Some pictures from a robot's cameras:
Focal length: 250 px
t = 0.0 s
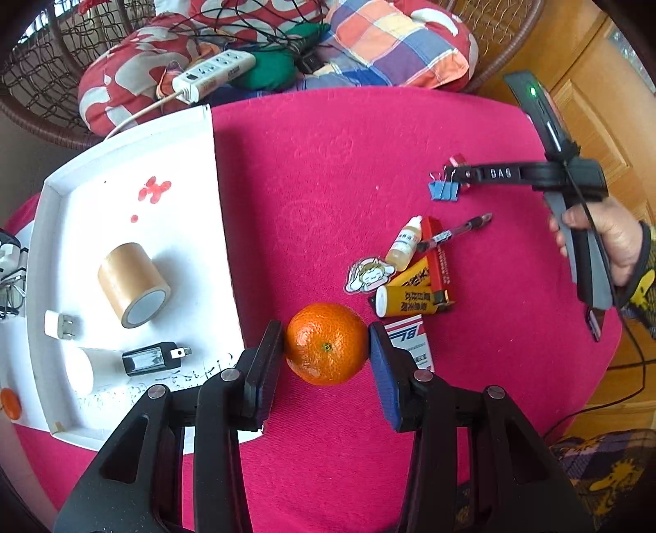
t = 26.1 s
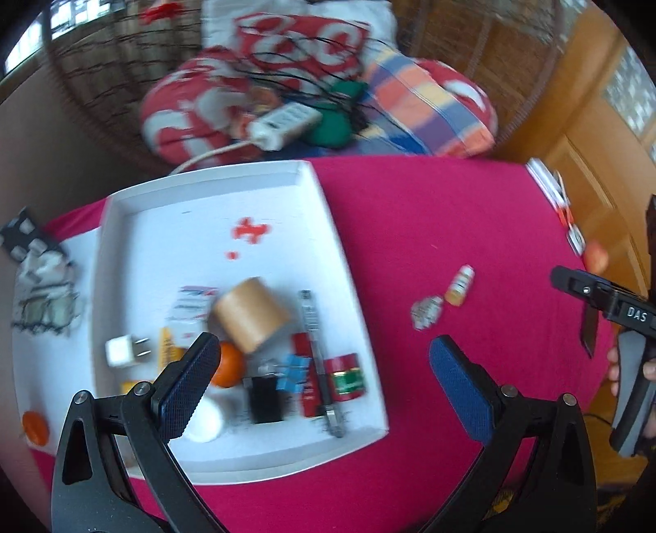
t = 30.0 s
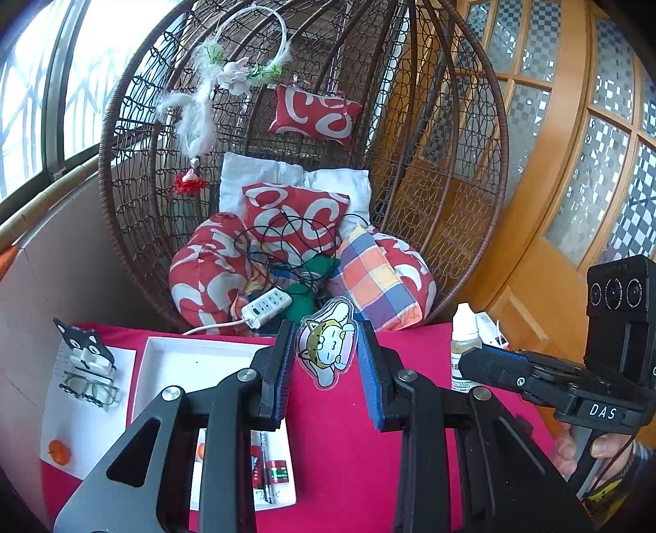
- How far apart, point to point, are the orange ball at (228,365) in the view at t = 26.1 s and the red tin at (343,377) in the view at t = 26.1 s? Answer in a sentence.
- They're about 9.6 centimetres apart.
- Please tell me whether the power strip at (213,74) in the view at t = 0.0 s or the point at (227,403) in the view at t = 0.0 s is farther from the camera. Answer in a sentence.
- The power strip at (213,74) in the view at t = 0.0 s is the farther one.
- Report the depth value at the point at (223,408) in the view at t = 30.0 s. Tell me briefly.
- Estimated at 6.1 centimetres.
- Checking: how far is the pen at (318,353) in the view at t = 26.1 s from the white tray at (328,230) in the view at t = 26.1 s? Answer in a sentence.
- I get 12.0 centimetres.
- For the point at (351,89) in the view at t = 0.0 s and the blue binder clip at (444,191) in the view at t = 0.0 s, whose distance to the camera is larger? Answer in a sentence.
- My answer is the point at (351,89) in the view at t = 0.0 s.
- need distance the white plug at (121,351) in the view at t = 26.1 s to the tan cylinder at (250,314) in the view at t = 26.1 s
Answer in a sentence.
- The distance is about 13.7 centimetres.
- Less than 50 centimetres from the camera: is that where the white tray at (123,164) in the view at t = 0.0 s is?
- yes
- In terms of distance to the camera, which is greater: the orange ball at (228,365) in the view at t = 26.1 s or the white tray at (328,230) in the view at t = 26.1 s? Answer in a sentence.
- The white tray is further away.
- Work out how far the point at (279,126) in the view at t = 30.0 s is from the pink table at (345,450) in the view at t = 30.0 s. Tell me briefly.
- Roughly 92.6 centimetres.
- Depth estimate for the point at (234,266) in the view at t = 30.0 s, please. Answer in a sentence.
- Its depth is about 59.3 centimetres.
